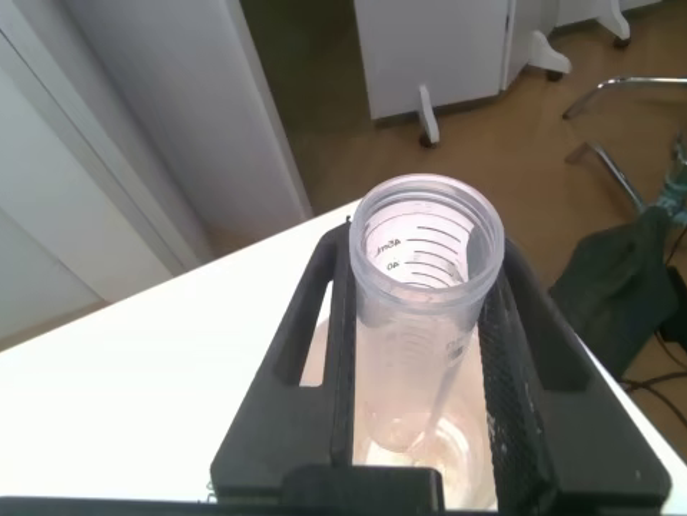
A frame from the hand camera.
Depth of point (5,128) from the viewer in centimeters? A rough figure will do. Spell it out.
Sixty-nine centimetres

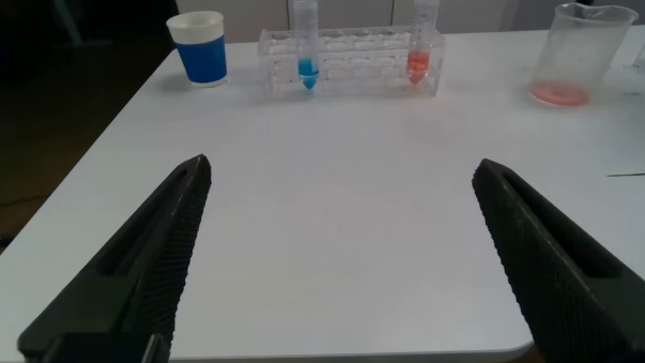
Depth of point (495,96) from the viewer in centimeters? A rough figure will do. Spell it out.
Forty-seven centimetres

